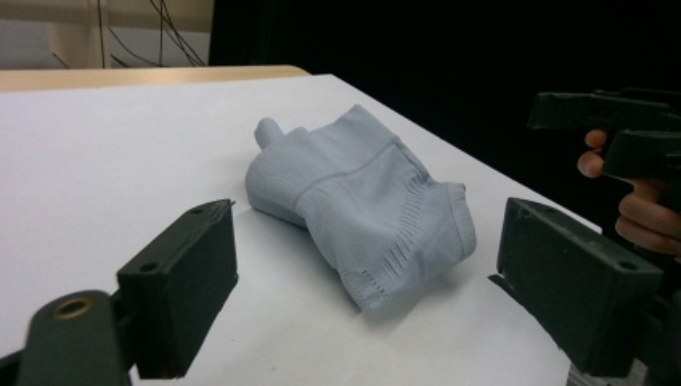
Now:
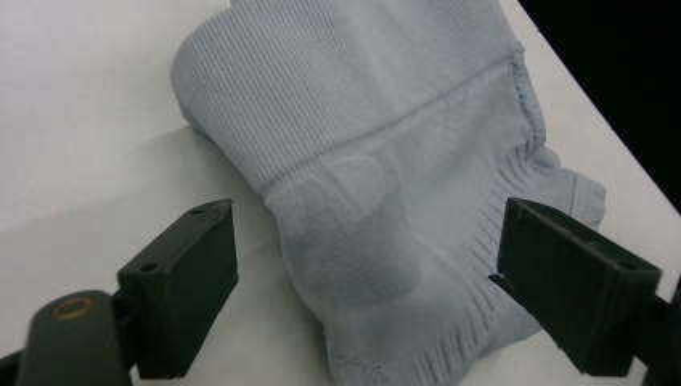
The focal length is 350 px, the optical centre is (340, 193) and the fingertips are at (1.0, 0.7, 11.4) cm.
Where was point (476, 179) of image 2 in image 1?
[396, 195]
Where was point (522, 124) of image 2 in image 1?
[412, 167]
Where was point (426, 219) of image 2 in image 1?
[375, 214]
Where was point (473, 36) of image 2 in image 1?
[372, 138]
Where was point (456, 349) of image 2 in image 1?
[400, 255]
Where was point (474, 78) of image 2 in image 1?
[379, 153]
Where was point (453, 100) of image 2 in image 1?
[373, 164]
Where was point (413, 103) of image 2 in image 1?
[353, 168]
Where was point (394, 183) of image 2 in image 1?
[352, 196]
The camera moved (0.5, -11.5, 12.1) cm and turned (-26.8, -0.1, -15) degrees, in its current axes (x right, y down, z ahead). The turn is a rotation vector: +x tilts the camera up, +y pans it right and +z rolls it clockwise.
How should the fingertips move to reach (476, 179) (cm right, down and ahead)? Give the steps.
In image 1: (396, 195)
Lens distortion: small
Corrected for the turn = (396, 195) rotated by (26.8, 0.1, 15) degrees = (423, 38)
Parallax in y = 38 - 179 = -141 px
Pixels from centre = 38 - 193 = -155 px
Depth = (focal length * move down - pixels from centre * move ahead) / parallax = (350 * (-11.5) - (-155) * 12.1) / (-141) = (-4025 - (-1875.5)) / (-141) = -2149.5 / (-141) = 15.2 cm
Right of the camera = (x - centre x) * depth / focal length = (476 - 340) * 15.2 / 350 = 5.9 cm
Down from the camera = (y - centre y) * depth / focal length = (179 - 193) * 15.2 / 350 = -0.6 cm
From the fingertips = (right, down, depth) - fingertips = (5.9, -0.6, 15.2) - (1.0, 0.7, 11.4) = (4.9, -1.3, 3.8) cm
If I closed now, would that point be between the fingertips? no
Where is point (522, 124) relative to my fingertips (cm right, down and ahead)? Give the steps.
In image 1: (412, 167)
Lens distortion: small
Corrected for the turn = (412, 167) rotated by (26.8, 0.1, 15) degrees = (452, 9)
Parallax in y = 9 - 124 = -115 px
Pixels from centre = 9 - 193 = -184 px
Depth = (focal length * move down - pixels from centre * move ahead) / parallax = (350 * (-11.5) - (-184) * 12.1) / (-115) = (-4025 - (-2226.4)) / (-115) = -1798.6 / (-115) = 15.6 cm
Right of the camera = (x - centre x) * depth / focal length = (522 - 340) * 15.6 / 350 = 8.1 cm
Down from the camera = (y - centre y) * depth / focal length = (124 - 193) * 15.6 / 350 = -3.1 cm
From the fingertips = (right, down, depth) - fingertips = (8.1, -3.1, 15.6) - (1.0, 0.7, 11.4) = (7.1, -3.8, 4.2) cm
If I closed now, would that point be between the fingertips? no
